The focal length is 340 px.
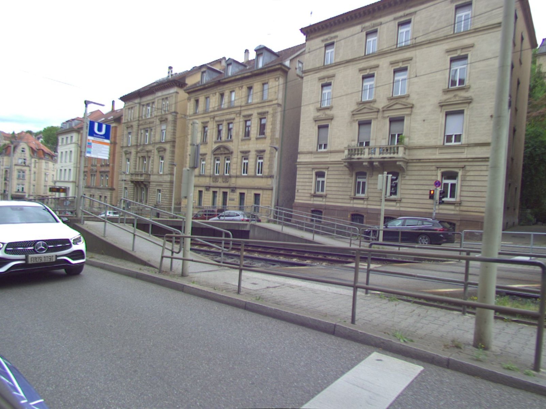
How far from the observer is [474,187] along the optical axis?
19821 millimetres

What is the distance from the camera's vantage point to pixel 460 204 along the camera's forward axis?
20.2m

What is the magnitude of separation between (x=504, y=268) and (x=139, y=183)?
4421cm

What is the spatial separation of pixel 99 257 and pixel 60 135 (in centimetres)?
7424

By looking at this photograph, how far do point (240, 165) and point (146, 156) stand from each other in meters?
19.1

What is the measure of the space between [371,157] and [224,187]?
16540 mm

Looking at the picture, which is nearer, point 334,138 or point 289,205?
point 334,138

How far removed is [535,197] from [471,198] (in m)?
15.1

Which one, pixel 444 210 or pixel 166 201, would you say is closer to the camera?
pixel 444 210

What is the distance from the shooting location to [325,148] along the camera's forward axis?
27.6 metres

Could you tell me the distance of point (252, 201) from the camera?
32311mm

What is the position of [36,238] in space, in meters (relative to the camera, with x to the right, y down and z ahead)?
(-5.30, 0.75, 7.74)

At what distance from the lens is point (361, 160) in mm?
23627

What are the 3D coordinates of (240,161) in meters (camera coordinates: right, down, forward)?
(-3.23, -4.11, 33.69)

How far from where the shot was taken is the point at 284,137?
104ft

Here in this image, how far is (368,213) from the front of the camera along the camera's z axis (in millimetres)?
24132

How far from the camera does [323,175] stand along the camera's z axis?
2724 centimetres

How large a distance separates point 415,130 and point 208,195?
73.3ft

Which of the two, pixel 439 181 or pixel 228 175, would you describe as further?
pixel 228 175

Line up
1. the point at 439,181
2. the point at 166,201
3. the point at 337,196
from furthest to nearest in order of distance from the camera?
1. the point at 166,201
2. the point at 337,196
3. the point at 439,181

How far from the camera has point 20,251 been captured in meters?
7.49

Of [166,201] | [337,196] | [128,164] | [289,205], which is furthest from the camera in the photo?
[128,164]

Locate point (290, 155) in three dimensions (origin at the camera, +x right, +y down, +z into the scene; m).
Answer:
(1.74, -4.55, 32.50)
